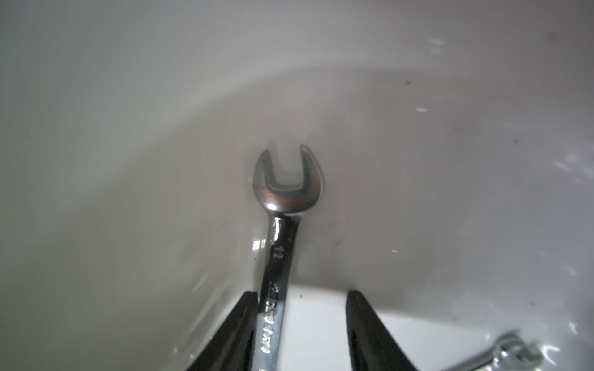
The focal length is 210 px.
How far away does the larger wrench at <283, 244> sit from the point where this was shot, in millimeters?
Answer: 89 mm
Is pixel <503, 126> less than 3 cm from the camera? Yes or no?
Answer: no
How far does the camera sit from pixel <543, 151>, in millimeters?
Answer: 68 mm
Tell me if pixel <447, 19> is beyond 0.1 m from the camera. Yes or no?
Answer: no
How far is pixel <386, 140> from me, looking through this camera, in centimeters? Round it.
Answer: 7 cm
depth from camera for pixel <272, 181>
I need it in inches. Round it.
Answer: 3 in
